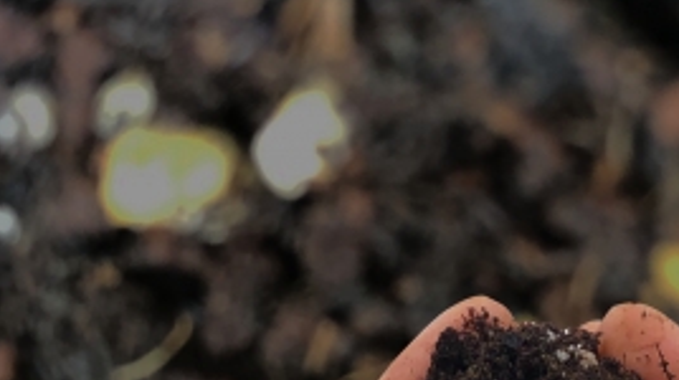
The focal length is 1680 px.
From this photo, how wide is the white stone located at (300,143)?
roughly 0.022 m
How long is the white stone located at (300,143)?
close to 0.033 m
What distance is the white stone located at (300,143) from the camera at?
Its depth is about 0.475 m.
